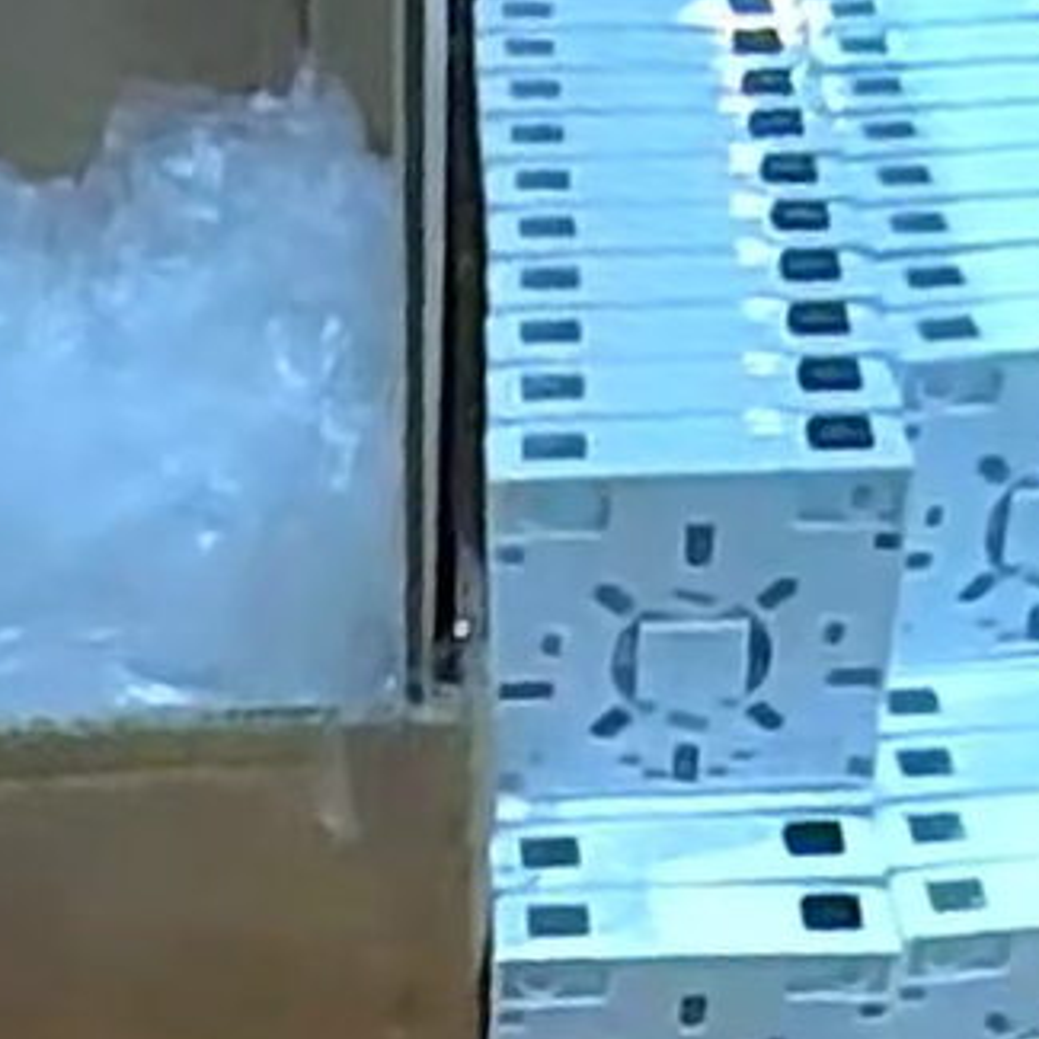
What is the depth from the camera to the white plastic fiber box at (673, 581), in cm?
50.2
